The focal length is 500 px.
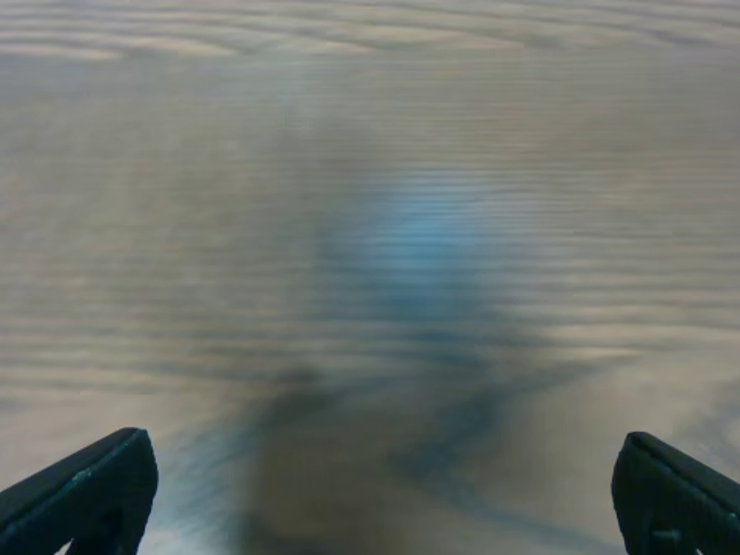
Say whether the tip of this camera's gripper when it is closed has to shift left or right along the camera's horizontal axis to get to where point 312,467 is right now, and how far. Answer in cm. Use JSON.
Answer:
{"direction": "left", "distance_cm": 2.2}

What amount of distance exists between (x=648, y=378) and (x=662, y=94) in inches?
6.37

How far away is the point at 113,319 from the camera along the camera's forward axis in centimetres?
20.3

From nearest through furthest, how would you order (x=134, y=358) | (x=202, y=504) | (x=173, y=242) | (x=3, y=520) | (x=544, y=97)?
(x=3, y=520), (x=202, y=504), (x=134, y=358), (x=173, y=242), (x=544, y=97)

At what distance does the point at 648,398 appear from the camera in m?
0.195

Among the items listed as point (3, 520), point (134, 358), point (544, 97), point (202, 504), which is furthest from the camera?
point (544, 97)

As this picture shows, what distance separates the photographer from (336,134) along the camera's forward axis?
0.809 ft

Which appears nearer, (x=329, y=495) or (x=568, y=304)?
(x=329, y=495)

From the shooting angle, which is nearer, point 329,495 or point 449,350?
point 329,495

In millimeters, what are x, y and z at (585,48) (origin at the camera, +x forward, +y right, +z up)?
(279, 122, 130)

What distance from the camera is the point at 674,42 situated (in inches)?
11.19

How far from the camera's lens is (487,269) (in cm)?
21.7

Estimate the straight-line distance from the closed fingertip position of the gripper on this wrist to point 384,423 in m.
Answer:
0.096

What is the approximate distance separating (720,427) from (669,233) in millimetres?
88

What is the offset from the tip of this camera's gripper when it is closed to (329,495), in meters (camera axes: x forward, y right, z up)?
(0.082, -0.015, -0.043)

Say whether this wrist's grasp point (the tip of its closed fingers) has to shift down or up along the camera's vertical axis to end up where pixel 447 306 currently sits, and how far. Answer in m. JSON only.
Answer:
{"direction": "up", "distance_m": 0.022}

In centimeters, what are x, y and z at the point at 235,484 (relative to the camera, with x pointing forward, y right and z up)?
(17.8, -4.8, -7.4)

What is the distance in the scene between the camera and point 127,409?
188 mm

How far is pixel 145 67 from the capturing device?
26.3cm

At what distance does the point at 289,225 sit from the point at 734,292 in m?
0.200

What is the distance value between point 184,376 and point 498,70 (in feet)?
0.723

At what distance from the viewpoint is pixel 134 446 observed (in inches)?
3.51

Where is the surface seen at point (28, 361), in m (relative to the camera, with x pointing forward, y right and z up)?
(0.195, -0.132, -0.033)

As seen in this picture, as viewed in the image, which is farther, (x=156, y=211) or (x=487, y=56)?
(x=487, y=56)

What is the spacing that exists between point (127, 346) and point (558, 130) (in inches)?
8.82

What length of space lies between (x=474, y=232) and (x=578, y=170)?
66 mm

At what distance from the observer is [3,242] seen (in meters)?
0.216
